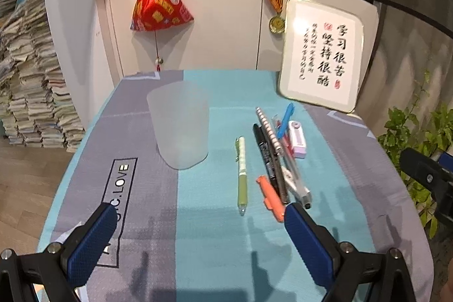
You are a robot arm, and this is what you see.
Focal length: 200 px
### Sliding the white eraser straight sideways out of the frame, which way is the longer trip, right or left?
left

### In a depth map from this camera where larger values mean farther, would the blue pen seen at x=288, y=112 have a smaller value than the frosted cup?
no

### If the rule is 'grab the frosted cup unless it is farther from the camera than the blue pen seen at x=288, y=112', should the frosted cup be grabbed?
yes

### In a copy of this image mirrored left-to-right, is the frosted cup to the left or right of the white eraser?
right

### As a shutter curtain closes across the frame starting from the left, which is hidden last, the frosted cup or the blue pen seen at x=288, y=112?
the blue pen

